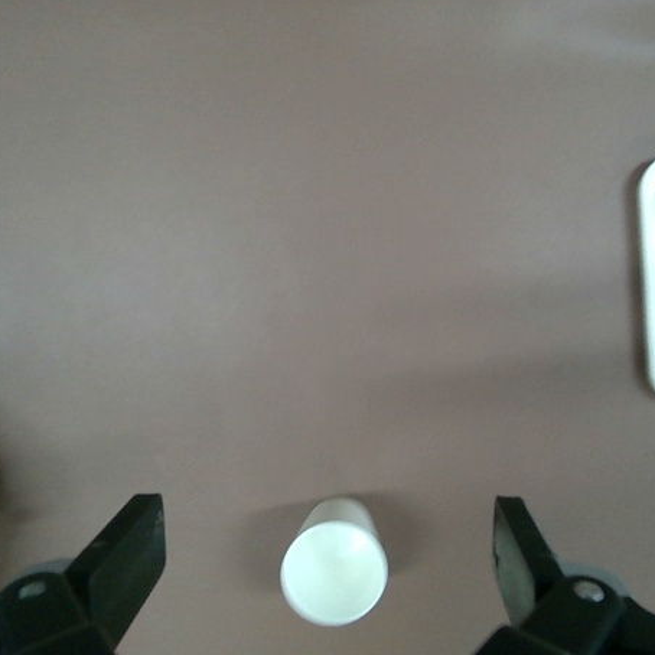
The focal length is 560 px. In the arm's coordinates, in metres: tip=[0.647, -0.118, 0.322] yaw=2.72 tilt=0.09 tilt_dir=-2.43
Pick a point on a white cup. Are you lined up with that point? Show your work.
White cup: at (335, 564)
Spot straight below the gripper: (338, 384)
Offset right in the picture ≈ -0.005 m
Offset up in the picture ≈ -0.126 m
Picture right, in the arm's axes = (cos(yaw), sin(yaw)) = (cos(2.72), sin(2.72)) = (-0.912, 0.409)
Picture up, in the arm's axes = (-sin(yaw), cos(yaw)) = (-0.409, -0.912)
Move = offset right × picture right + offset up × picture up = -0.005 × (-0.912, 0.409) + (-0.126) × (-0.409, -0.912) = (0.056, 0.113) m
Target = tip + move = (0.647, -0.118) + (0.056, 0.113) = (0.703, -0.005) m
Length of the move = √(0.056² + 0.113²) = 0.126 m
Lined up (within 0.02 m)? 0.126 ≥ 0.02, so no
